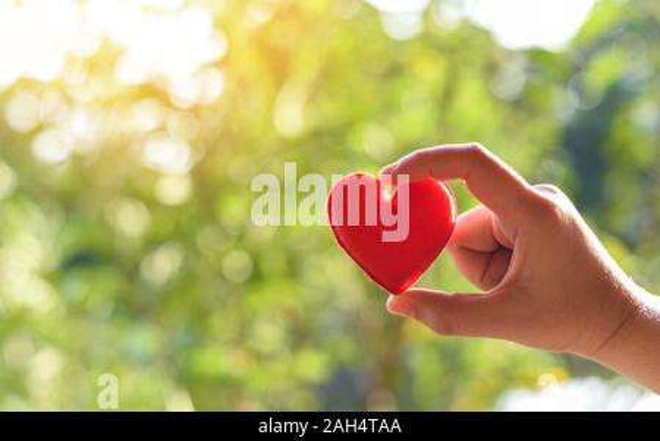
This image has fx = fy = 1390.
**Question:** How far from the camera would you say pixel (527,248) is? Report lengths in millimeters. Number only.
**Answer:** 623

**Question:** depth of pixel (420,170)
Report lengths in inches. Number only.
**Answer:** 24.2

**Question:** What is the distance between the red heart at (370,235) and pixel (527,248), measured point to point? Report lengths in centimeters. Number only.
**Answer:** 7.3

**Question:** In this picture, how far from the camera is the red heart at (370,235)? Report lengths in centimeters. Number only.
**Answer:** 64.6

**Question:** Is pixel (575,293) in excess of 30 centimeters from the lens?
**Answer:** yes

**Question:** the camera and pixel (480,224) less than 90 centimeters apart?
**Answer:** yes

